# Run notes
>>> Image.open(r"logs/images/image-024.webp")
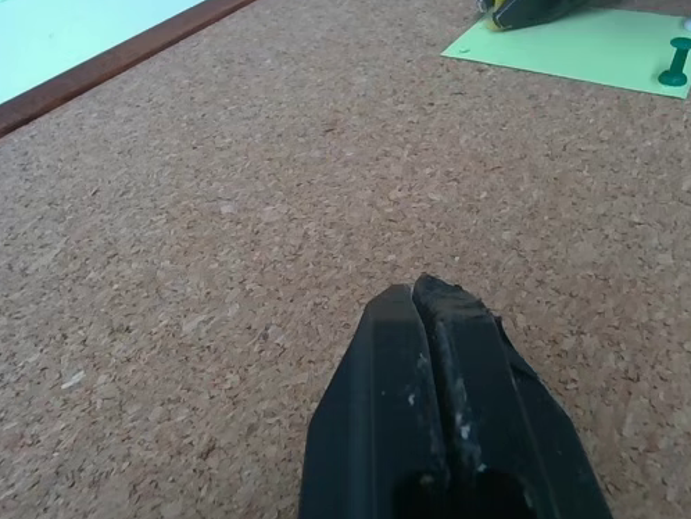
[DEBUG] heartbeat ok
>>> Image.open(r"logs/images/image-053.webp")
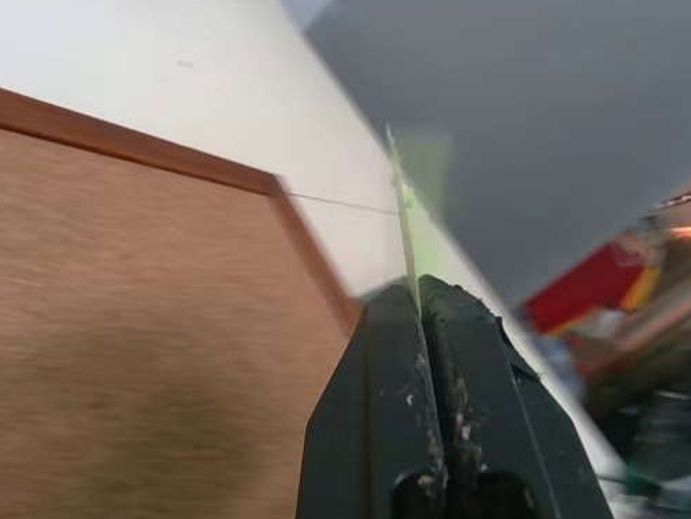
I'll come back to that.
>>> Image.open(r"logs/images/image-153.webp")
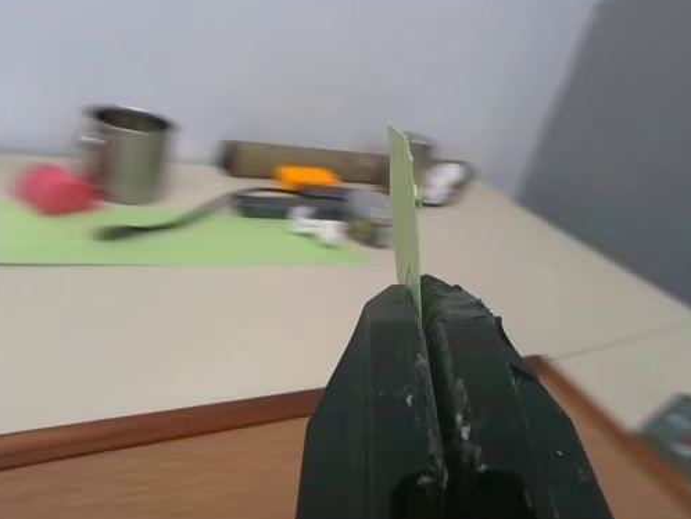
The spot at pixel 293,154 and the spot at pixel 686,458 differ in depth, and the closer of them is the spot at pixel 686,458.
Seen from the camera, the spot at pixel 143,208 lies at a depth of fifty-one centimetres.
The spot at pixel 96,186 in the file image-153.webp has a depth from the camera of fifty centimetres.
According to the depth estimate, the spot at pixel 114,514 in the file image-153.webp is twenty-two centimetres from the camera.
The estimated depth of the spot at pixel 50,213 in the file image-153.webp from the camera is forty-five centimetres.
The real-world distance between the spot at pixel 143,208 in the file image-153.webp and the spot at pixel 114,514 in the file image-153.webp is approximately thirty-four centimetres.
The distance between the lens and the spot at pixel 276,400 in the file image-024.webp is ten centimetres.
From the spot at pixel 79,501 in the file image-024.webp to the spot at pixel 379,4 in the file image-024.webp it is twenty centimetres.
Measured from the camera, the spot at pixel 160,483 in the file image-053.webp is fourteen centimetres away.
